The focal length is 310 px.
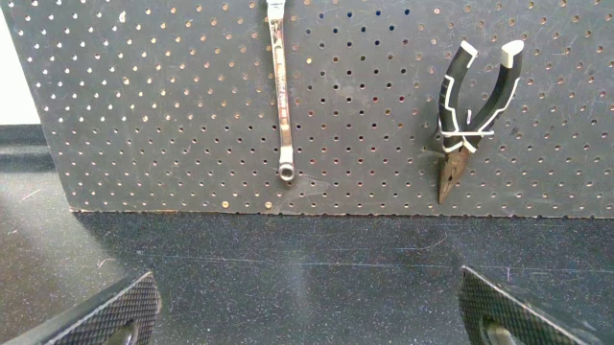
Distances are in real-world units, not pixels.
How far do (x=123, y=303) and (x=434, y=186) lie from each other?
1.055 feet

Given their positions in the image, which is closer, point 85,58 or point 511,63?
point 511,63

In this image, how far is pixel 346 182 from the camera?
348 millimetres

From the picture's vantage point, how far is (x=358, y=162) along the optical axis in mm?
338

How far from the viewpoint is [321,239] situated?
33.2 centimetres

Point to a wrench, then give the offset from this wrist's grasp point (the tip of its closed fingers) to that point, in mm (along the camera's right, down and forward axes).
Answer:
(279, 91), offset (-21, -117, 213)

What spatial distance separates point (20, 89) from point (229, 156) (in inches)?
18.46

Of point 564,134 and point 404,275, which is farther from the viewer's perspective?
point 564,134

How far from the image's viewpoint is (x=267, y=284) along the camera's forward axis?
0.936 feet

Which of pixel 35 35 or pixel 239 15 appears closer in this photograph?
pixel 239 15

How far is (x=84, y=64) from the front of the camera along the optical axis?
32.7 cm

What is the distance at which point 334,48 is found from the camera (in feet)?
0.97

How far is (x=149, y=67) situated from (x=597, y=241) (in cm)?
48.5

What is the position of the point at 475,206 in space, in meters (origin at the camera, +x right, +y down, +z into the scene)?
(0.194, 0.037, 0.342)

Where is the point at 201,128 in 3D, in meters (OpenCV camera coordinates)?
(-0.108, -0.049, 0.341)

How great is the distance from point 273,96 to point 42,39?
0.25 metres

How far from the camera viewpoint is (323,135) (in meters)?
0.33

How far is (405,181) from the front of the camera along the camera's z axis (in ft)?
1.12
